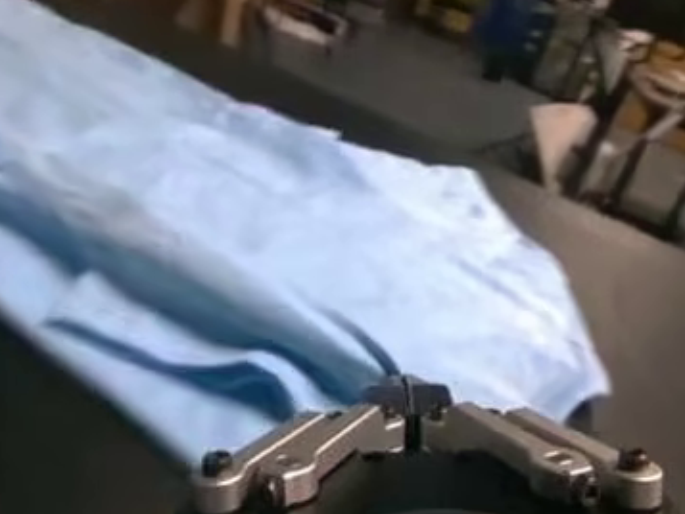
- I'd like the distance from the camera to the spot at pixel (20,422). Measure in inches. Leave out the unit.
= 8.3
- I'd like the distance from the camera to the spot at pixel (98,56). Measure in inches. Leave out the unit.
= 19.8
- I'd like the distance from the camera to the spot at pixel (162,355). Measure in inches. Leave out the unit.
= 9.8
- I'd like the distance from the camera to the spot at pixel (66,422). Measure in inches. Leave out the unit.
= 8.5
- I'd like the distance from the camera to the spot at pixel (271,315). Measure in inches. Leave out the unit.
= 10.4
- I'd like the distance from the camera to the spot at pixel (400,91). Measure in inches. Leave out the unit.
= 166.3
